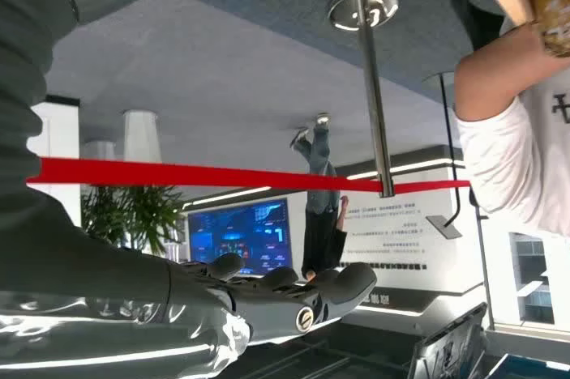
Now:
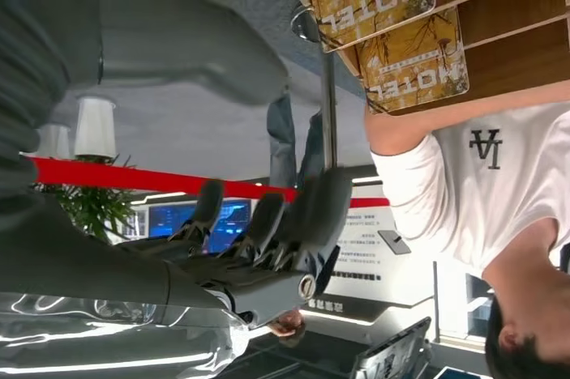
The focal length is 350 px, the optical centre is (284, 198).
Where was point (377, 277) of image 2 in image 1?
[423, 266]
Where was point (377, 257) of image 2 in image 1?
[421, 245]
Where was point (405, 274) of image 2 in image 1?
[452, 262]
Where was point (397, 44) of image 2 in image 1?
out of view
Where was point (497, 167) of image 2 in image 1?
out of view
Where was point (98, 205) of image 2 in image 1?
[150, 212]
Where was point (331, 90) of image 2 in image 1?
[374, 77]
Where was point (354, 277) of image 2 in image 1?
[399, 268]
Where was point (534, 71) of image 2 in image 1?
out of view
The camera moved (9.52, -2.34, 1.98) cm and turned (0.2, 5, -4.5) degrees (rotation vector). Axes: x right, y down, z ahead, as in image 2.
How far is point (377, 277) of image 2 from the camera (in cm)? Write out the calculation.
Match in image 1: (423, 266)
Lens distortion: small
With the camera's turn undone = (423, 266) rotated by (-0.2, -5, 4.5) degrees = (383, 274)
Parallax in x = 383 - 377 = 6 px, too small to triangulate
Estimated depth: about 486.8 cm
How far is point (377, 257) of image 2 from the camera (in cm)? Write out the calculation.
Match in image 1: (421, 245)
Lens distortion: small
With the camera's turn undone = (421, 245) rotated by (-0.2, -5, 4.5) degrees = (383, 254)
Parallax in x = 383 - 377 = 6 px, too small to triangulate
Estimated depth: about 488.0 cm
